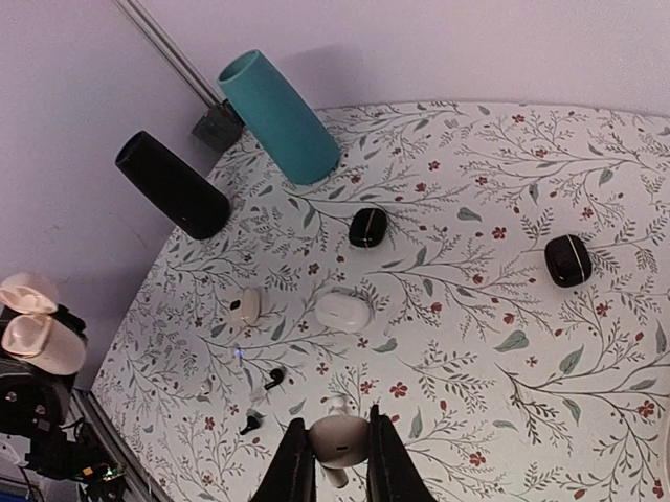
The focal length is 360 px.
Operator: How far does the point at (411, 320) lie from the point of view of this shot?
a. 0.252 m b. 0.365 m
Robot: b
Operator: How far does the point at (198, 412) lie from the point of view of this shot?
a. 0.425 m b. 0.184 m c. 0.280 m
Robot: a
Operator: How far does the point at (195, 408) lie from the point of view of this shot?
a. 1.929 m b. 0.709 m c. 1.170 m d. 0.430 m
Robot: d
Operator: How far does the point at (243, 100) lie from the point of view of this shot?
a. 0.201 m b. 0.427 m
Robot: b
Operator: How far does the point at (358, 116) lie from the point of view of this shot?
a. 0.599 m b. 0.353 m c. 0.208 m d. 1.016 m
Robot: a
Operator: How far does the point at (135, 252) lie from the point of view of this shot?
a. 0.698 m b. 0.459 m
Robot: a
